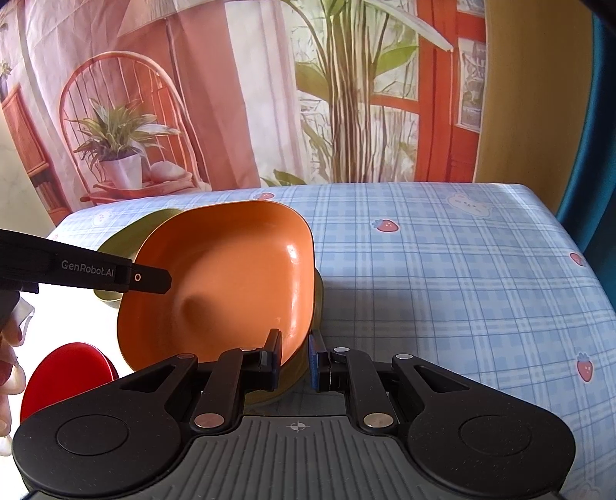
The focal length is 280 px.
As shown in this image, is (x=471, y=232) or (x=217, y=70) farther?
(x=217, y=70)

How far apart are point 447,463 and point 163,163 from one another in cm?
63.9

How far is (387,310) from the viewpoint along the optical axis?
0.240 m

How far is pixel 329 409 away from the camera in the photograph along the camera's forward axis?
0.611 feet

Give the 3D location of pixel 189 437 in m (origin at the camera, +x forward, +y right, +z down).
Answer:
(0.052, -0.023, 0.037)

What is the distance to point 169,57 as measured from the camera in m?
0.369

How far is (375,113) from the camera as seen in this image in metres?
0.393

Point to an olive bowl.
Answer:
(304, 369)

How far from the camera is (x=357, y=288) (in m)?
0.264

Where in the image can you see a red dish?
(66, 381)

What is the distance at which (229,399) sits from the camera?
0.208 ft

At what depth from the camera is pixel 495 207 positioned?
331 mm

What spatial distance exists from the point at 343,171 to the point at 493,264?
31.5 centimetres

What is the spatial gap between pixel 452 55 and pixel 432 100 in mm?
86

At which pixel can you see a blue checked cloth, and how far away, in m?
[443,289], 0.246 m

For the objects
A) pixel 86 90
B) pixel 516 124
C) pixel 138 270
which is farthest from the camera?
pixel 86 90

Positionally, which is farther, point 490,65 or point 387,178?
point 387,178

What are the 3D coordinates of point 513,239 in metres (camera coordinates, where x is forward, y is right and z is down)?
(0.277, 0.266, -0.034)

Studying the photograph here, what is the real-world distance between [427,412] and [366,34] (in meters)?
0.447

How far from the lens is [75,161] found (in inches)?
22.51
